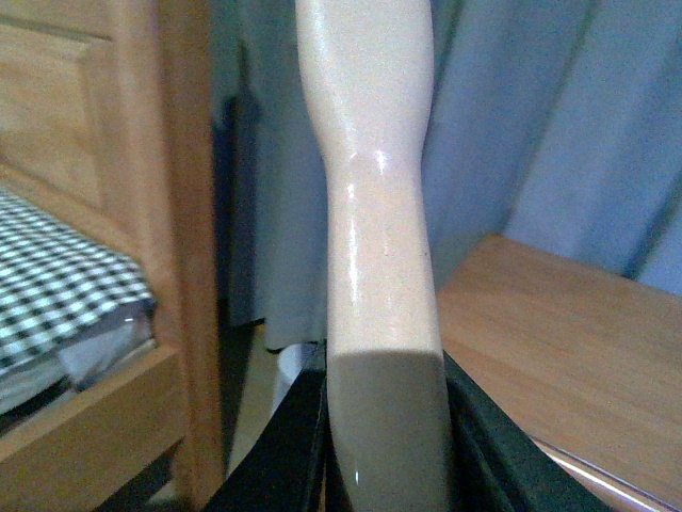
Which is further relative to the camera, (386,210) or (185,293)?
(185,293)

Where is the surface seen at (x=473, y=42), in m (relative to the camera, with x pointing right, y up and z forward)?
(0.182, 0.300, 0.577)

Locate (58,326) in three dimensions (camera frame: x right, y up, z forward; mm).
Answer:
(-255, -59, 379)

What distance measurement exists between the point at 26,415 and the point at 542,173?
0.747 m

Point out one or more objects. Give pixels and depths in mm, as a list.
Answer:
- wooden side table (565, 341): 503 mm
- cream brush handle (378, 245): 86 mm

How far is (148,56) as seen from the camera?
0.356m

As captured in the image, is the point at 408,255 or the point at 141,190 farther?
the point at 141,190

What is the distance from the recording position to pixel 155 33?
347 mm

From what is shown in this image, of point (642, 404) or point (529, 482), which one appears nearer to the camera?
point (529, 482)

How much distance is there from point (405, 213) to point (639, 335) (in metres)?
0.576

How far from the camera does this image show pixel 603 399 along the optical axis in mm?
431

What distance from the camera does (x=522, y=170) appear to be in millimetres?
730

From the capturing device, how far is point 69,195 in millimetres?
532

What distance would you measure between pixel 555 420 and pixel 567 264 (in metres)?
0.355

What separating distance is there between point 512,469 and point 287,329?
1.029m

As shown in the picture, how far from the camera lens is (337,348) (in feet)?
0.266

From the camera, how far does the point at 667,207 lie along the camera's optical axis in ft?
2.014

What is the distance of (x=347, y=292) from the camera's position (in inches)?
3.31
